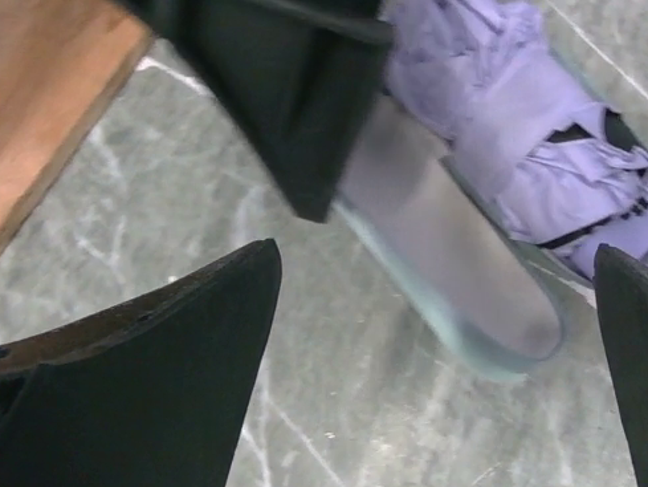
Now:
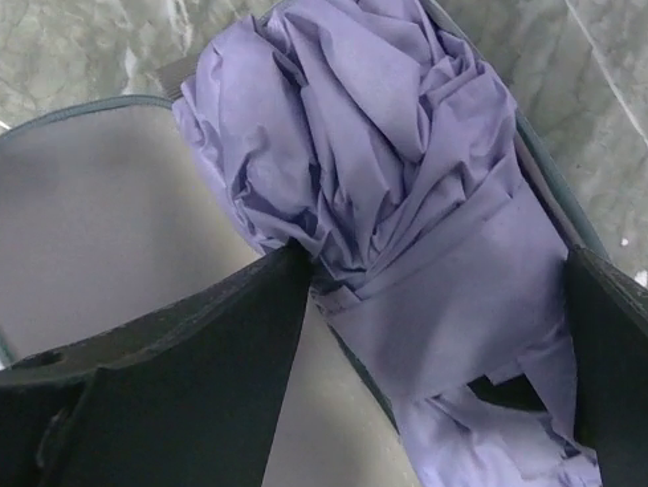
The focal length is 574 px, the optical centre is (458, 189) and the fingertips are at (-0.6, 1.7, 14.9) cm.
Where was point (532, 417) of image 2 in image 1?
[585, 142]
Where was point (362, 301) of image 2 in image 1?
[467, 122]
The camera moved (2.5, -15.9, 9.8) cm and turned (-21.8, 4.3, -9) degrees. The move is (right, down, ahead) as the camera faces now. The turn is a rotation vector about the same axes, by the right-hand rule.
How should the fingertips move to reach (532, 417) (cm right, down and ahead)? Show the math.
Same point in image 1: (585, 142)
Lens distortion: small
With the camera's turn undone = (585, 142) rotated by (21.8, -4.3, 9) degrees = (576, -73)
Parallax in y = -73 - 417 = -490 px
Pixels from centre = -73 - 189 = -262 px
Depth = (focal length * move down - pixels from centre * move ahead) / parallax = (574 * (-15.9) - (-262) * 9.8) / (-490) = (-9126.6 - (-2567.6)) / (-490) = -6559 / (-490) = 13.4 cm
Right of the camera = (x - centre x) * depth / focal length = (532 - 458) * 13.4 / 574 = 1.7 cm
Down from the camera = (y - centre y) * depth / focal length = (417 - 189) * 13.4 / 574 = 5.3 cm
From the fingertips = (right, down, depth) - fingertips = (1.7, 5.3, 13.4) - (-0.6, 1.7, 14.9) = (2.3, 3.6, -1.5) cm
Between the fingers? maybe
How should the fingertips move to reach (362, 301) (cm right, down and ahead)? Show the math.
Same point in image 1: (467, 122)
Lens distortion: small
With the camera's turn undone = (467, 122) rotated by (21.8, -4.3, 9) degrees = (452, -122)
Parallax in y = -122 - 301 = -423 px
Pixels from centre = -122 - 189 = -311 px
Depth = (focal length * move down - pixels from centre * move ahead) / parallax = (574 * (-15.9) - (-311) * 9.8) / (-423) = (-9126.6 - (-3047.8)) / (-423) = -6078.8 / (-423) = 14.4 cm
Right of the camera = (x - centre x) * depth / focal length = (362 - 458) * 14.4 / 574 = -2.4 cm
Down from the camera = (y - centre y) * depth / focal length = (301 - 189) * 14.4 / 574 = 2.8 cm
From the fingertips = (right, down, depth) - fingertips = (-2.4, 2.8, 14.4) - (-0.6, 1.7, 14.9) = (-1.8, 1.1, -0.5) cm
Between the fingers? yes
